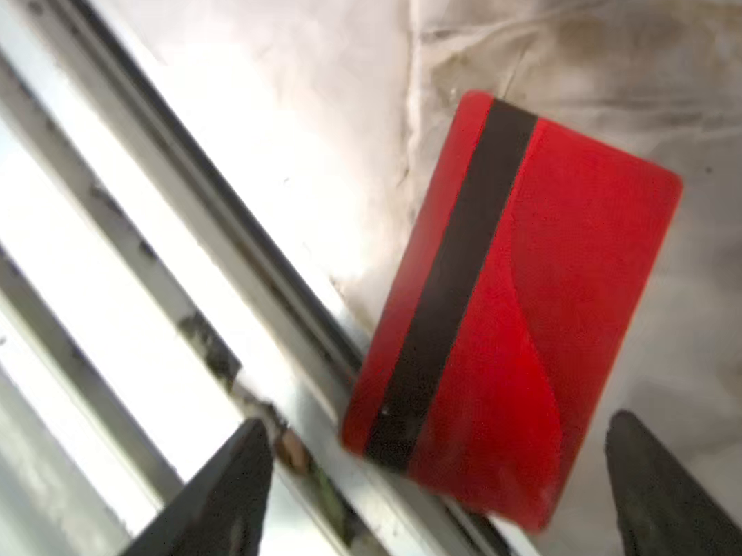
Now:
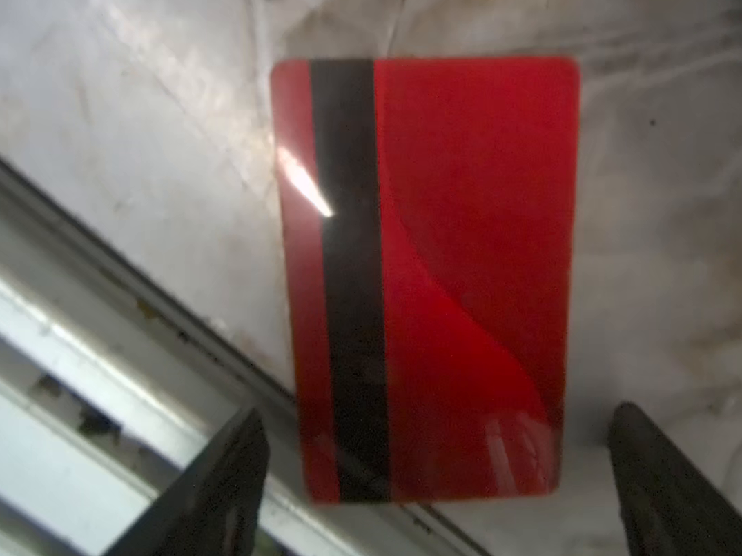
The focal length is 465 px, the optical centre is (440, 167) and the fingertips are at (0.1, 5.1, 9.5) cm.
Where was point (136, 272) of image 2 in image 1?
[271, 251]
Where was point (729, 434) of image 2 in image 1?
out of view
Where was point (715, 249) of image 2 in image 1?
out of view
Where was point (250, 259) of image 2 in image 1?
[375, 235]
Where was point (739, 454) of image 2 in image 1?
out of view
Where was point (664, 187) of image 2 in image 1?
[716, 224]
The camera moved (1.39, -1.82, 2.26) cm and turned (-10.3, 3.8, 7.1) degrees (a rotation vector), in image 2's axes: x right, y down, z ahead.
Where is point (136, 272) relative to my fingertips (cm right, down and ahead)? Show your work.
Same point in image 1: (271, 251)
Lens distortion: small
With the camera's turn undone = (271, 251) rotated by (10.3, -3.8, -7.1) degrees = (246, 190)
Disparity in x = 246 − 136 = 110 px
Pixels from centre = 246 − 440 = -194 px
Depth = (focal length × move right − pixels from centre × move ahead) ÷ disparity = (465 × 1.39 − (-194) × 2.26) ÷ 110 = (646.35 − (-438.44)) ÷ 110 = 1084.79 ÷ 110 = 9.9 cm
Right of the camera = (x − centre x) × depth ÷ focal length = (136 − 440) × 9.9 ÷ 465 = -6.5 cm
Down from the camera = (y − centre y) × depth ÷ focal length = (272 − 167) × 9.9 ÷ 465 = 2.2 cm
From the fingertips = (right, down, depth) − fingertips = (-6.5, 2.2, 9.9) − (0.1, 5.1, 9.5) = (-6.6, -2.9, 0.4) cm
Between the fingers? no
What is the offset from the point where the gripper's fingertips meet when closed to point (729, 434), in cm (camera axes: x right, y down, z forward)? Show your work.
Same point in image 1: out of view, so can't triangulate
Estimated depth ≈ 9.9 cm
Right of the camera ≈ 6.2 cm
Down from the camera ≈ 5.3 cm
From the fingertips = (right, down, depth) − fingertips = (6.2, 5.3, 9.9) − (0.1, 5.1, 9.5) = (6.1, 0.2, 0.4) cm
Between the fingers? no
